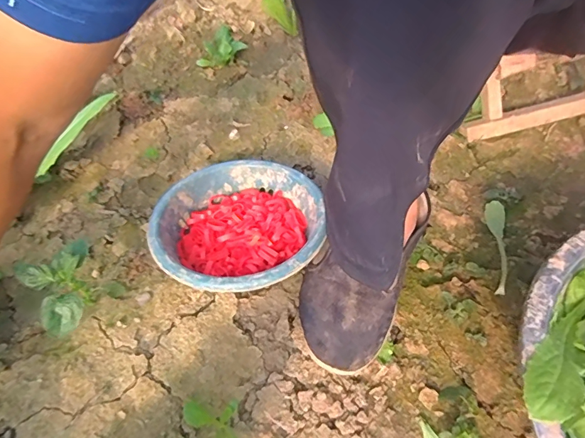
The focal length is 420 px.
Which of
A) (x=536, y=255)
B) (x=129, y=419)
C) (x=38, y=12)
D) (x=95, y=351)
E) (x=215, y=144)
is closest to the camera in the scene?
(x=38, y=12)

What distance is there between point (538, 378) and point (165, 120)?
0.565m

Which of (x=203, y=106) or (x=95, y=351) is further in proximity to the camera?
(x=203, y=106)

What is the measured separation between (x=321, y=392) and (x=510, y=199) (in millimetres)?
368

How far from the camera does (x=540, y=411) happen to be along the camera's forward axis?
0.945 ft

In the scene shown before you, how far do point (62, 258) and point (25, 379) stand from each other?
0.461 ft

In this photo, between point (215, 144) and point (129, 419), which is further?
point (215, 144)

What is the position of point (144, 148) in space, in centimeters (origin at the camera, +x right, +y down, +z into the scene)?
(-22.1, -10.5, 60.8)

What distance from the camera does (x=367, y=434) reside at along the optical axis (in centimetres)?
38.1

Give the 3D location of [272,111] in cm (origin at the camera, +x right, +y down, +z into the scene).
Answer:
(-3.2, -17.1, 65.6)

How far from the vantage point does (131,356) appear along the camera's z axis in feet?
1.388

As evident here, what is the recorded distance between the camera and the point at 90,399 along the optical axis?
1.320 feet

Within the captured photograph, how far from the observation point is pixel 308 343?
0.404m

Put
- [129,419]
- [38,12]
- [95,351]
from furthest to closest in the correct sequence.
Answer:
1. [95,351]
2. [129,419]
3. [38,12]

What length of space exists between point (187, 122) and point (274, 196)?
21.6 centimetres

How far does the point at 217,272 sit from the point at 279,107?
1.040 feet

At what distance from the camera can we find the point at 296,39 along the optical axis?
745 millimetres

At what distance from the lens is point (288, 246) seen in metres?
0.480

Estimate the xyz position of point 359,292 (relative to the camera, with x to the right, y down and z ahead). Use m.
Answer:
(0.066, 0.073, 0.417)

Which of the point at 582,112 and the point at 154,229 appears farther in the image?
the point at 582,112

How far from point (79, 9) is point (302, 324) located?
33.0cm

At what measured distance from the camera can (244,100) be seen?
2.193 ft

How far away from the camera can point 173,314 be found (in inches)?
17.81
